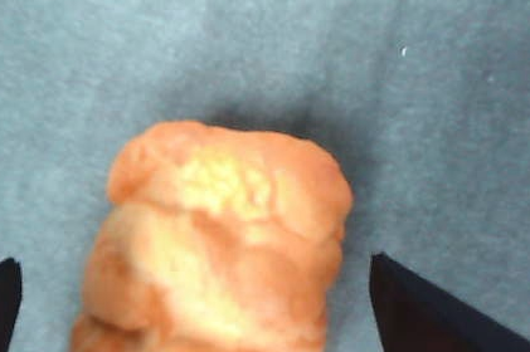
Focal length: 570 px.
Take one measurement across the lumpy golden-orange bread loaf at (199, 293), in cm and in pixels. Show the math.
True span ≈ 5.4 cm
Endpoints: (85, 272), (326, 317)
Apparent span = sqrt((326 - 85)^2 + (317 - 272)^2) = 245 px
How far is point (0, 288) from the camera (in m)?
0.111
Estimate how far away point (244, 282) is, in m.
0.113
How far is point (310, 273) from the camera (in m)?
0.119
